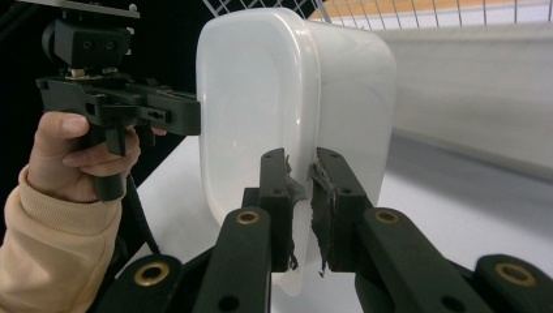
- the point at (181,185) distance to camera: 470 millimetres
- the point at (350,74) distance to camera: 118 millimetres
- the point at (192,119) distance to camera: 197 millimetres
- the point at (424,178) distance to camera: 256 millimetres
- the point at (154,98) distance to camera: 195 millimetres
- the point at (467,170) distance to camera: 239 millimetres
